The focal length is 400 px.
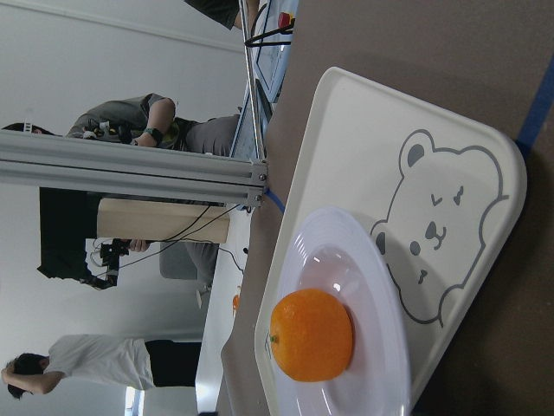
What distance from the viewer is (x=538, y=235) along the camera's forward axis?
184 mm

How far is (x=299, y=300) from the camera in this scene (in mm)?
320

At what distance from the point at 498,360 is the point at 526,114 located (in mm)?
123

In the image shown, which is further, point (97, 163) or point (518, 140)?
point (97, 163)

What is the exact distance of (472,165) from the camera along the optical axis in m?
0.22

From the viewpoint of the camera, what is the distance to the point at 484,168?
0.21 metres

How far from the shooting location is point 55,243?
118.0 cm

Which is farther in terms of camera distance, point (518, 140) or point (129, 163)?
point (129, 163)

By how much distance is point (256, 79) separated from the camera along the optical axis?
3.205 ft

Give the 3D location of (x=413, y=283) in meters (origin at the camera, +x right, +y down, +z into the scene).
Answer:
(0.089, 0.050, 0.260)

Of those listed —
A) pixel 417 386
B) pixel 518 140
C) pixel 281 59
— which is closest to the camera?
pixel 518 140

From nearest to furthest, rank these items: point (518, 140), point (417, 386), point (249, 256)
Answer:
point (518, 140), point (417, 386), point (249, 256)

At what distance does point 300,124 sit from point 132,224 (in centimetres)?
89.7

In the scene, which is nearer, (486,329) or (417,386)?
(486,329)

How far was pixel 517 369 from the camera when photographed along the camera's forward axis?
189 mm

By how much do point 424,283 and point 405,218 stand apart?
0.153ft

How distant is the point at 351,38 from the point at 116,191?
13.57 inches

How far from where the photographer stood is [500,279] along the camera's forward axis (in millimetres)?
202

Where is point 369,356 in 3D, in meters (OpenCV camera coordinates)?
(0.066, 0.108, 0.287)

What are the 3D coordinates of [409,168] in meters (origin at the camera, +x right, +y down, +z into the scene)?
(0.091, -0.026, 0.275)

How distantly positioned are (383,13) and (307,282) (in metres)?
0.25

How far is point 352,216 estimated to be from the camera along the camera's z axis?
34.1 cm

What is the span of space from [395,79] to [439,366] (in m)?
0.20
